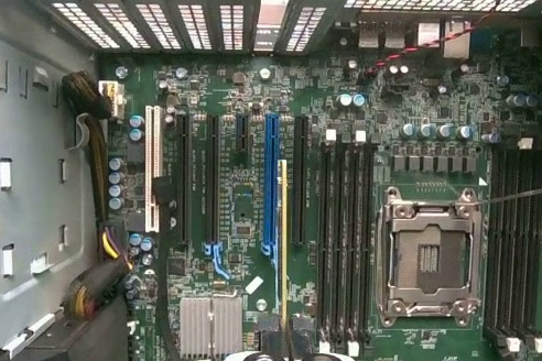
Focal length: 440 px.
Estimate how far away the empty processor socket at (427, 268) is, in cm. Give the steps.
Physical span ≈ 8.4 cm
Endpoints: (426, 316), (430, 202)
Span in pixels = √((430 − 426)² + (316 − 202)²) = 114 px
Depth = focal length × physical span ÷ span in pixels = 440 × 8.4 ÷ 114 = 32.4 cm
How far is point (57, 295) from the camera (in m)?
0.24
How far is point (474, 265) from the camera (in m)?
0.32
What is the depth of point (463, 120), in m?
0.31
